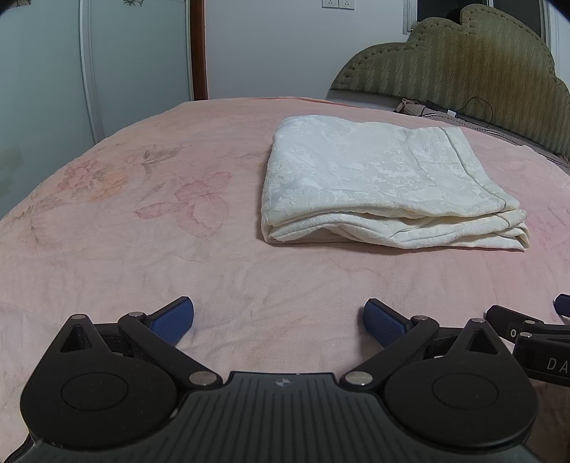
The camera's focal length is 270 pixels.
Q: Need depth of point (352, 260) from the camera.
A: Approximately 18.5 cm
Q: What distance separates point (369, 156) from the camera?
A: Approximately 26.8 cm
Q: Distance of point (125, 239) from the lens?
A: Approximately 19.2 cm
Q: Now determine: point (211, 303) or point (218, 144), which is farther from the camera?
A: Point (218, 144)
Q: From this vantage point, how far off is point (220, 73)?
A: Approximately 129.5 cm
